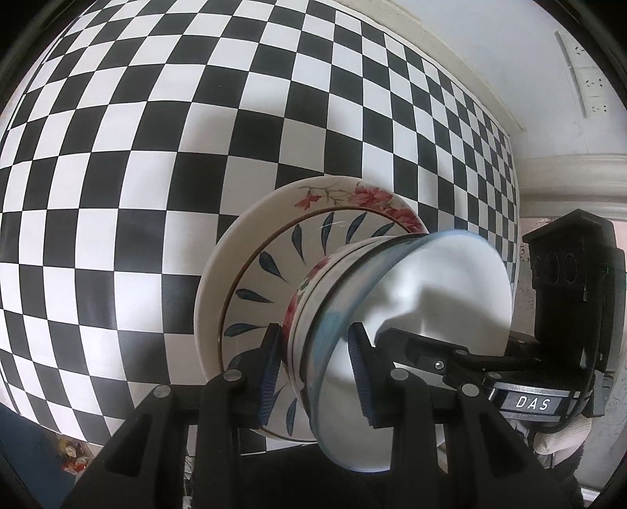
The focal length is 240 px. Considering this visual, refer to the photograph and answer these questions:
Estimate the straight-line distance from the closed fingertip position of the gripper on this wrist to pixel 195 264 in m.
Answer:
0.096

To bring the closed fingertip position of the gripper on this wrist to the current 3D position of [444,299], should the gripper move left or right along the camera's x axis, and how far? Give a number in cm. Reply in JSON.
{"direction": "right", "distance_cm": 8.9}

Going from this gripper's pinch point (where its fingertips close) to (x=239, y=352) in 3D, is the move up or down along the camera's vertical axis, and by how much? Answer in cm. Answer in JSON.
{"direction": "down", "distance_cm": 2.7}

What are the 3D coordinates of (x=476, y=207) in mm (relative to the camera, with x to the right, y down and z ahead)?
(259, -88, 316)

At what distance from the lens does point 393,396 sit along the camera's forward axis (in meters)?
0.067

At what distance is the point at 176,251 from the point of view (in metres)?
0.148

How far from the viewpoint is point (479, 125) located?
0.320 metres

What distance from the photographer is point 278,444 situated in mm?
196

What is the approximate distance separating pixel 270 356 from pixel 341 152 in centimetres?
17.9

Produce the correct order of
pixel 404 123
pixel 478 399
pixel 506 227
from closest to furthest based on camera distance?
pixel 478 399, pixel 404 123, pixel 506 227

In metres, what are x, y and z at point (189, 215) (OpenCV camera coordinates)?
(-0.090, -0.033, 0.150)

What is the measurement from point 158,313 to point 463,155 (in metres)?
0.425

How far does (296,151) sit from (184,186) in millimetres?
92

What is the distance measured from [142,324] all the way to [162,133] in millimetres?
143

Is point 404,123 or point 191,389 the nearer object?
point 191,389

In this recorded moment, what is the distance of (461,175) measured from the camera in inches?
11.45

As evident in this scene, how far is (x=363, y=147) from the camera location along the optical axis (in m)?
0.209

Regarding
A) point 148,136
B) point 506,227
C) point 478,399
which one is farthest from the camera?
point 506,227

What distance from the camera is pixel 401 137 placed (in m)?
0.230

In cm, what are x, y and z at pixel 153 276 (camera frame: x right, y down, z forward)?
(-11.6, 1.0, 14.1)

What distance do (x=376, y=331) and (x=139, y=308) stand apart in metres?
0.175

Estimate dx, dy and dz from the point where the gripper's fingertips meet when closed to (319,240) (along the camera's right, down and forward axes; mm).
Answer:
(3, -50, 37)

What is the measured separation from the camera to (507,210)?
15.27 inches

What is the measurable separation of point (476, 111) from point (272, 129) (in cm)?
42.5

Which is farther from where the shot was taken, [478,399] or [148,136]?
[148,136]

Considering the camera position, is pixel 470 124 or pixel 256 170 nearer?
pixel 256 170

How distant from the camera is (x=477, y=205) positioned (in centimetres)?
31.7
